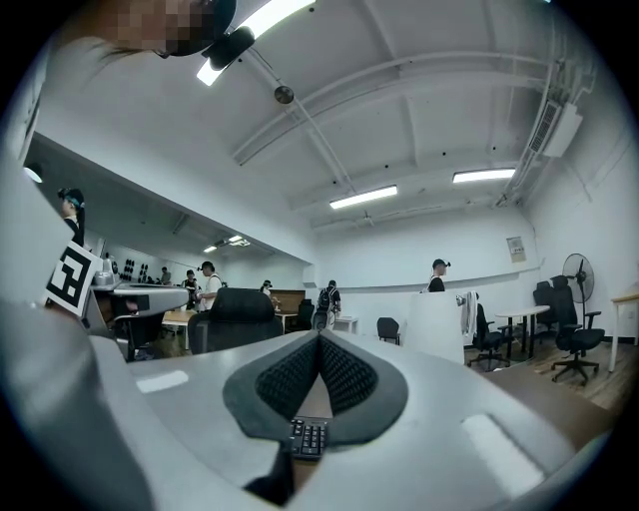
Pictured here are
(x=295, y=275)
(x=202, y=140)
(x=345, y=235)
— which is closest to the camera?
(x=202, y=140)

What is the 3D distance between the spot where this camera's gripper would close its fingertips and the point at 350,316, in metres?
3.980

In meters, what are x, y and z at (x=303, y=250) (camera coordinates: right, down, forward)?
(-0.429, -0.134, 3.982)

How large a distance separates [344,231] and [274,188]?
2.246 meters

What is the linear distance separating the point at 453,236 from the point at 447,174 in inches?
58.33

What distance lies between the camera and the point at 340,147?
7.404 feet

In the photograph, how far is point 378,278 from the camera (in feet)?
11.580

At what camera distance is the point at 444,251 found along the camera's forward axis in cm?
284.1

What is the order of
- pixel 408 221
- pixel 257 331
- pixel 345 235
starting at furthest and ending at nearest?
pixel 345 235 > pixel 408 221 > pixel 257 331

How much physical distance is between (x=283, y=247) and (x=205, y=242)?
513.1cm

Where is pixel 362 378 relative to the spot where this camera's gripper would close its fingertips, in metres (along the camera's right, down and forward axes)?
(0.034, 0.023, -0.031)

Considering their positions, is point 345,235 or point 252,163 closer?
point 252,163

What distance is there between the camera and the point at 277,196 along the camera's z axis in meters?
3.304

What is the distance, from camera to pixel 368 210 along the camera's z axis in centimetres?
359.1

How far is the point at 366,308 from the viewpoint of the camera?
11.701 ft

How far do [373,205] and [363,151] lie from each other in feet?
4.756

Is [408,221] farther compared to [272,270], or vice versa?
[272,270]

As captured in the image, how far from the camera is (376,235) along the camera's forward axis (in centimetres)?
378.2

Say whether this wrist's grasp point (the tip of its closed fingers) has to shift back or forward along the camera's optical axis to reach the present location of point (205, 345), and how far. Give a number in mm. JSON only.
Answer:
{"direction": "forward", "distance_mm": 424}

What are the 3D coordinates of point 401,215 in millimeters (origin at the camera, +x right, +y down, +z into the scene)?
(2063, -1000, 3427)

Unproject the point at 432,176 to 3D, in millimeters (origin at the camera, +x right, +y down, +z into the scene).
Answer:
(2061, -1434, 2172)

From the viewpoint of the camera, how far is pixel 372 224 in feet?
11.964

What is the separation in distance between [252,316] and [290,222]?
311.3 cm

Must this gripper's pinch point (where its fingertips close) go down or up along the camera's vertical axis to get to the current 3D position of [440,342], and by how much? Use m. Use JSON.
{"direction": "down", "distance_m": 0.131}

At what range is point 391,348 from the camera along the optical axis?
0.283 ft

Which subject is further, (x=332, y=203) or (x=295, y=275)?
(x=295, y=275)

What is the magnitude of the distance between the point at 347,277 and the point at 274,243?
210.4cm
